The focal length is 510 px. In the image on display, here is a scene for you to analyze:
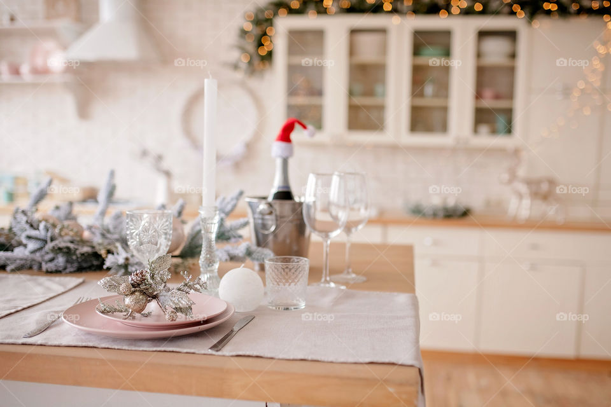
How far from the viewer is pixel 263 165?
10.9 feet

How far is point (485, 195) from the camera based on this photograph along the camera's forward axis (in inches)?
124

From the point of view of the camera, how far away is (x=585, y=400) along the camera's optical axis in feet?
7.41

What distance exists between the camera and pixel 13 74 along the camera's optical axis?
336cm

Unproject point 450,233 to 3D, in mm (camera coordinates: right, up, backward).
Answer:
(771, -157, -2697)

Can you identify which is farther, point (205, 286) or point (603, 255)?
point (603, 255)

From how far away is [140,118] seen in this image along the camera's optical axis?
3406mm

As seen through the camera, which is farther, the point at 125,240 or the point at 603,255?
the point at 603,255

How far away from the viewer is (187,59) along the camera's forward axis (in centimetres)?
335

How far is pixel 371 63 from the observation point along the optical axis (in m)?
2.94

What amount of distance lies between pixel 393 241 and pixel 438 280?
0.31 meters

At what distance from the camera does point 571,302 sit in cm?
263

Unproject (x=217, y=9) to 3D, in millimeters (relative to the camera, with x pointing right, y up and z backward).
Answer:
(-569, 1255, -3281)

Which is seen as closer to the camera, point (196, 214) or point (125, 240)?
point (125, 240)

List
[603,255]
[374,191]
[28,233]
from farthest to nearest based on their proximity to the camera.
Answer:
[374,191]
[603,255]
[28,233]

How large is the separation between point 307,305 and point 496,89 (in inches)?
95.2

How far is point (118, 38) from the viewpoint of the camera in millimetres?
3041

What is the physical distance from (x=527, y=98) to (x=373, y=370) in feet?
8.66

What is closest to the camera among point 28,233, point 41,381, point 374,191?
point 41,381

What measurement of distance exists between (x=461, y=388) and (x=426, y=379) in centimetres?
17

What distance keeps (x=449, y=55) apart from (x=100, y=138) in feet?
7.64

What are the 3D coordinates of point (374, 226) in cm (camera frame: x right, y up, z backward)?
(38, -12, -277)

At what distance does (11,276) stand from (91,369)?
54 cm
